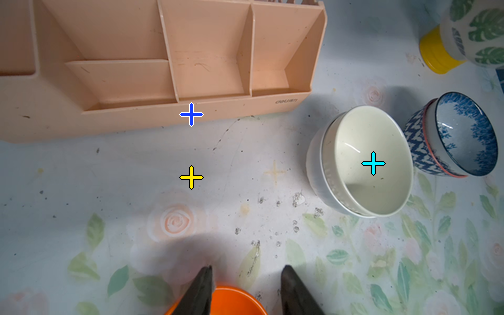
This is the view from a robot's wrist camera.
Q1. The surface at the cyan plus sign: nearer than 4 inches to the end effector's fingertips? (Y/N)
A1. N

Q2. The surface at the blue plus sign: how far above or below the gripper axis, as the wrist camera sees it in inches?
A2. up: 1.8 inches

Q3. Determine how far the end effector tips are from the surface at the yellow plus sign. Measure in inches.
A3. roughly 5.5 inches

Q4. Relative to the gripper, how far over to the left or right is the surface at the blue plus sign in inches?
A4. left: 2.5 inches

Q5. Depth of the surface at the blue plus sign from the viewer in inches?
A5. roughly 7.8 inches

